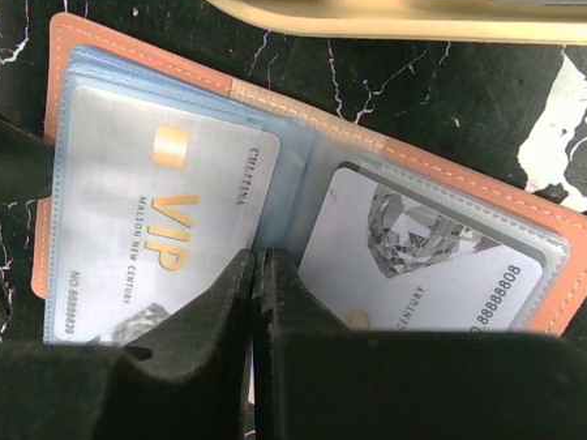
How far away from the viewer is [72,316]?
0.556ft

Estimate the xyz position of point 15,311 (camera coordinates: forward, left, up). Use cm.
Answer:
(20.8, 11.4, -3.7)

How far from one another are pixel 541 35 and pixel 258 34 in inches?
3.01

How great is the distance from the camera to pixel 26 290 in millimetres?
200

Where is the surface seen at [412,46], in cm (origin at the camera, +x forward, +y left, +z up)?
(12.0, -2.8, 4.1)

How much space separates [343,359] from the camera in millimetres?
34

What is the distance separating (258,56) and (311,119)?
0.022 metres

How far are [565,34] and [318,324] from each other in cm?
5.8

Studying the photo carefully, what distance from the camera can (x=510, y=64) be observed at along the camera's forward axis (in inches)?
4.49

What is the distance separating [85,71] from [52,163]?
30 millimetres

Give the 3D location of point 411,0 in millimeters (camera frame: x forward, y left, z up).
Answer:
(109, -26, 48)

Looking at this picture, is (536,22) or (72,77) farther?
(72,77)

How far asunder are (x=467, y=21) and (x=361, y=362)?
0.062m

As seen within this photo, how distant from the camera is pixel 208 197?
0.467 ft

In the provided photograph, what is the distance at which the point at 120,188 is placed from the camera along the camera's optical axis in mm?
148

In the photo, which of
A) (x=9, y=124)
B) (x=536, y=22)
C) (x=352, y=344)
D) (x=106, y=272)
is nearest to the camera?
(x=352, y=344)

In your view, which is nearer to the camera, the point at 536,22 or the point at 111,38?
the point at 536,22

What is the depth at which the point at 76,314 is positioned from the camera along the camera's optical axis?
0.169 m

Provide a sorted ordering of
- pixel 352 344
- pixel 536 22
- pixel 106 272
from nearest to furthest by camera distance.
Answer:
1. pixel 352 344
2. pixel 536 22
3. pixel 106 272

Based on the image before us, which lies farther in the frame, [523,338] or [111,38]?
[111,38]

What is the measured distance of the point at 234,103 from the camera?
0.133 m

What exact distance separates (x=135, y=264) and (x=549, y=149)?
0.118m

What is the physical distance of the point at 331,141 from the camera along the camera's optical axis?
0.430ft
